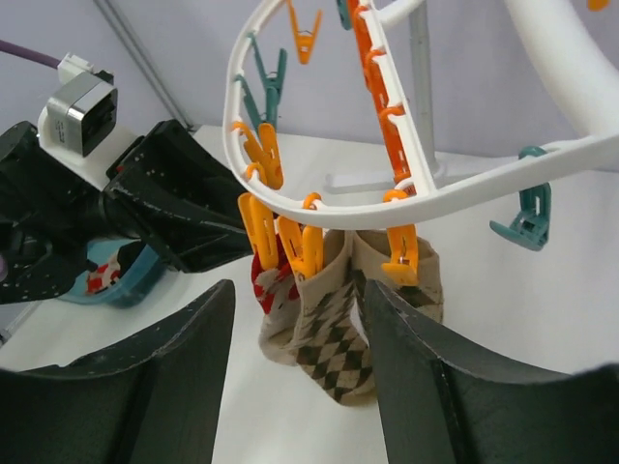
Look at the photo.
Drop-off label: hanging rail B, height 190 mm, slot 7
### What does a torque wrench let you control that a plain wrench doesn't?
How much tightening torque is applied

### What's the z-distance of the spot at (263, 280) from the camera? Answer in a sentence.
The depth of the spot at (263, 280) is 269 millimeters.

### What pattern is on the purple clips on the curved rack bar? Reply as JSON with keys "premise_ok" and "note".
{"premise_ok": false, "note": "No purple clips on the rack; they are orange and dark green, with no visible pattern."}

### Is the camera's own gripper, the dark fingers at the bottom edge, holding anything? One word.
Nothing

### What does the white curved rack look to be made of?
It looks like smooth white plastic.

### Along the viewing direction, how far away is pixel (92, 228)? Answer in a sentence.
The camera sees pixel (92, 228) at a depth of 327 millimeters.

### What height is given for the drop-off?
190 mm

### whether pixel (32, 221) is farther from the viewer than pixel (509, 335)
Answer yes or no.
No.

